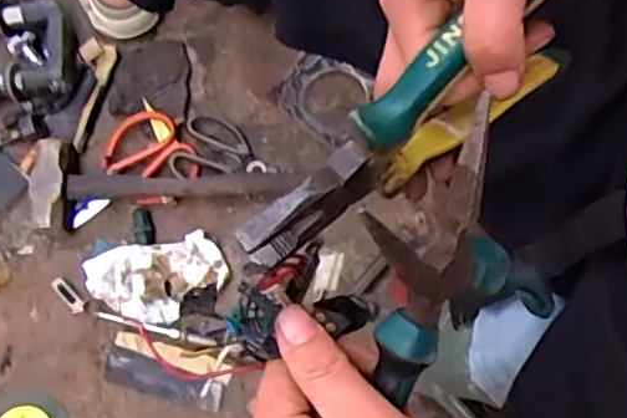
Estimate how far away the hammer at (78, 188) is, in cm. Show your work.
Opposite edges: (37, 149), (295, 186)
Real span across the view: about 29.8 cm
Span in pixels = sqrt((295 - 37)^2 + (186 - 149)^2) = 261 px
Focal length: about 740 px
Distance from the camera = focal length * real span / span in pixels = 740 * 29.8 / 261 = 84.5 cm
